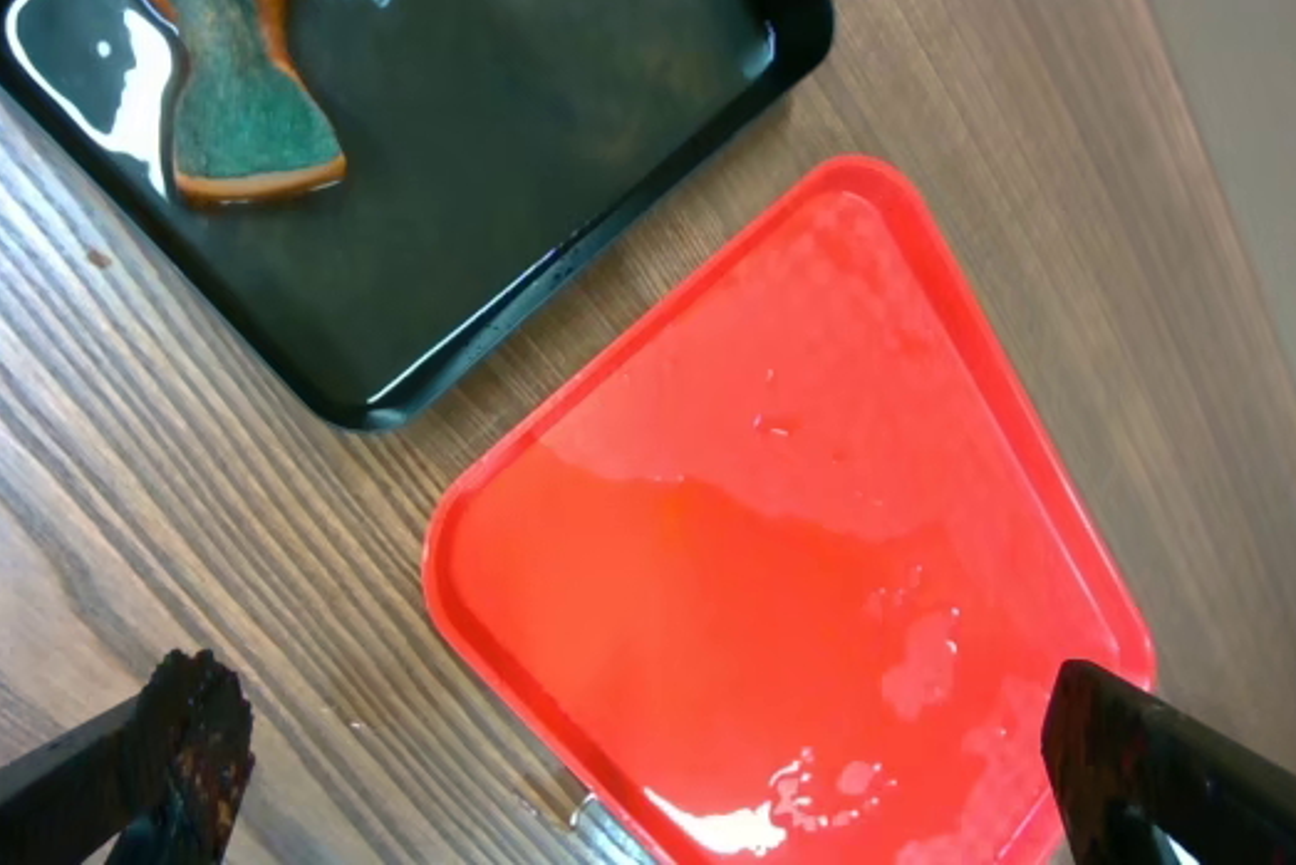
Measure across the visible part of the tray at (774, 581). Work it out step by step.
Physical size ≈ 30.1 cm
Opposite edges: (600, 797), (1037, 420)
Size in pixels = sqrt((1037 - 600)^2 + (797 - 420)^2) = 577 px
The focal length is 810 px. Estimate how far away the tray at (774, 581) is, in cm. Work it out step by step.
Depth = focal length * physical size / size in pixels = 810 * 30.1 / 577 = 42.3 cm
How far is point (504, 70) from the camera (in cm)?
31.5
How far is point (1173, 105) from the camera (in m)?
0.492
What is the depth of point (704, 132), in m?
0.350
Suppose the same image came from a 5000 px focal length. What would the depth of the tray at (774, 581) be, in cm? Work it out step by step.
Depth = focal length * physical size / size in pixels = 5000 * 30.1 / 577 = 260.8 cm
